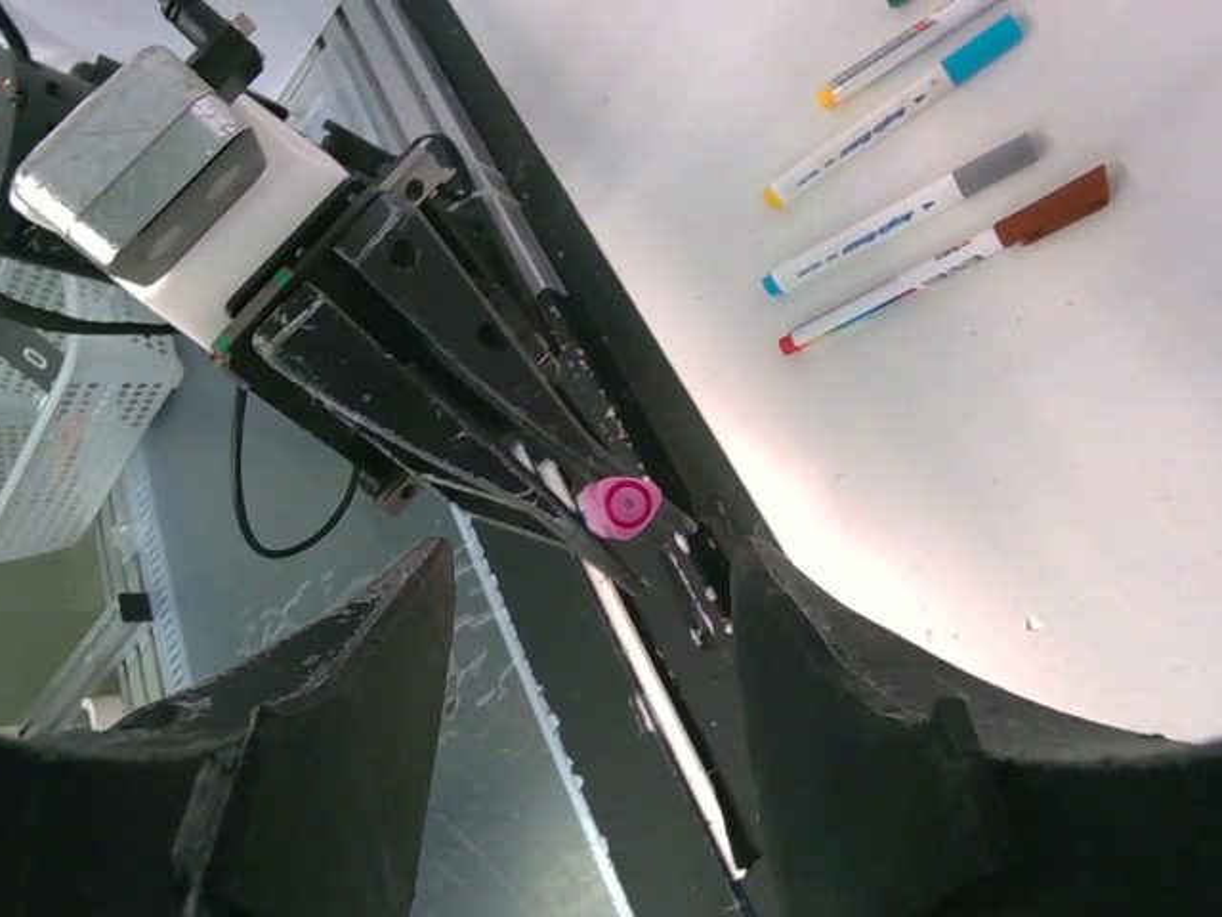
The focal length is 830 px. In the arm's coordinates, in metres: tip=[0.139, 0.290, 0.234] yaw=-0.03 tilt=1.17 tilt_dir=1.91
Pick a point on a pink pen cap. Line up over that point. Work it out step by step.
Pink pen cap: at (621, 501)
Spot straight below the gripper: (971, 562)
Error right in the picture ≈ -0.038 m
Error up in the picture ≈ 0.015 m
Picture right, in the arm's axes = (cos(yaw), sin(yaw)) = (cos(-0.03), sin(-0.03)) = (1.000, -0.030)
Picture up, in the arm's axes = (-sin(yaw), cos(yaw)) = (0.030, 1.000)
Move = error right × picture right + error up × picture up = -0.038 × (1.000, -0.030) + 0.015 × (0.030, 1.000) = (-0.038, 0.016) m
Target = tip + move = (0.139, 0.290) + (-0.038, 0.016) = (0.101, 0.306) m
Length of the move = √((-0.038)² + 0.016²) = 0.041 m
Lined up before moving (within 0.02 m)? 0.041 ≥ 0.02, so no
